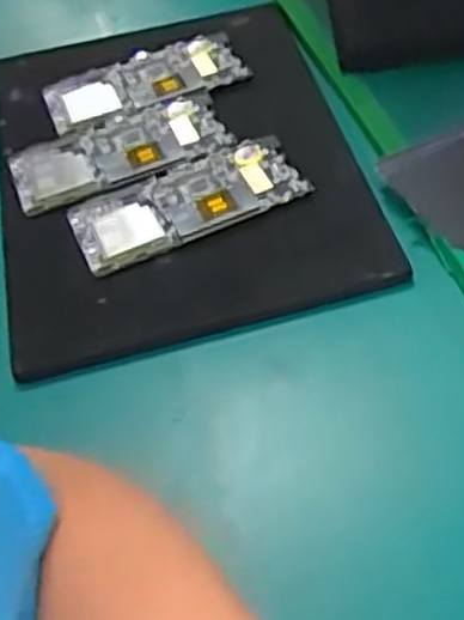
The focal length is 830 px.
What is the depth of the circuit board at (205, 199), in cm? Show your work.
Edge pixels: (79, 248), (291, 165)
Real span ≈ 15.5 cm
Apparent span = √((291 − 79)² + (248 − 165)²) = 228 px
Distance from the camera = focal length × real span / apparent span = 830 × 15.5 / 228 = 56.4 cm
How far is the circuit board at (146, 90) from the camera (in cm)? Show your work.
Edge pixels: (47, 108), (234, 53)
Real span ≈ 15.5 cm
Apparent span = √((234 − 47)² + (108 − 53)²) = 195 px
Distance from the camera = focal length × real span / apparent span = 830 × 15.5 / 195 = 66.0 cm
